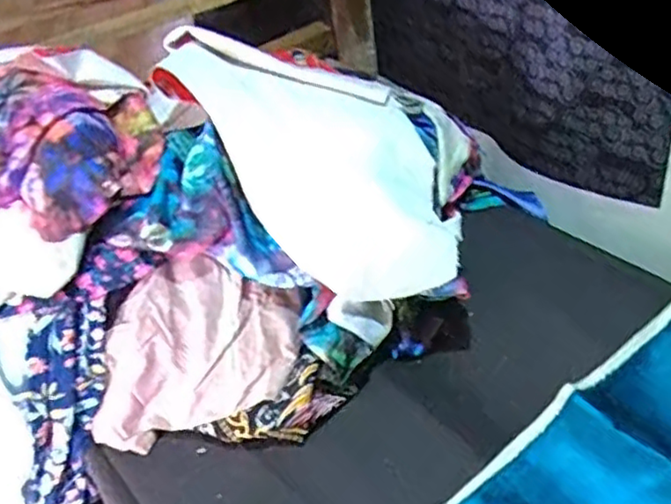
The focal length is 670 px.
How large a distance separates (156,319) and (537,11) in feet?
1.76

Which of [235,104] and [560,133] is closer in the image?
[235,104]

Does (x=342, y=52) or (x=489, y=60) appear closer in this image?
(x=489, y=60)

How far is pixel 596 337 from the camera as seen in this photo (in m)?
0.60

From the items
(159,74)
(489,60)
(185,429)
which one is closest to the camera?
(185,429)

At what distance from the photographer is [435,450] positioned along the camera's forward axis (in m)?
0.52

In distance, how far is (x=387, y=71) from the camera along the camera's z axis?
1.13m

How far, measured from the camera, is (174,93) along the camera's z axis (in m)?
0.60

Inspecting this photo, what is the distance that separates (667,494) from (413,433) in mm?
183

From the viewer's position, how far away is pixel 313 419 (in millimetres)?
504

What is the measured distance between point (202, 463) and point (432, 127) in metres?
0.39

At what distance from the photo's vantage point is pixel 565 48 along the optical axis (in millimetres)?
727

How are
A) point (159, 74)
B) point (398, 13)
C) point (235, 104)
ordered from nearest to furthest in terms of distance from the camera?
point (159, 74), point (235, 104), point (398, 13)

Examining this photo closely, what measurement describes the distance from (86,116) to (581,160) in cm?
54.1

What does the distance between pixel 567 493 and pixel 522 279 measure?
24.8 centimetres

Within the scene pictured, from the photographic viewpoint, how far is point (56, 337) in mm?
517

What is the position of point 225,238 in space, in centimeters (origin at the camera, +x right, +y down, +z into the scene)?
(-8.8, -1.1, 53.2)

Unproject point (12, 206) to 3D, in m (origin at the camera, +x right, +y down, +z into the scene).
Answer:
(-0.257, -0.036, 0.530)

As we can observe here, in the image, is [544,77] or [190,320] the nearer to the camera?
[190,320]

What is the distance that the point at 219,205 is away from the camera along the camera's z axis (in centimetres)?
52.7

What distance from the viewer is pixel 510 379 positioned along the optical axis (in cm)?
57.8

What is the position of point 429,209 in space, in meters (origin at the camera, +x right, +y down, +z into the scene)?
(0.080, -0.037, 0.569)

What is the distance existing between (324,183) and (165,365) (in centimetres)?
21.4
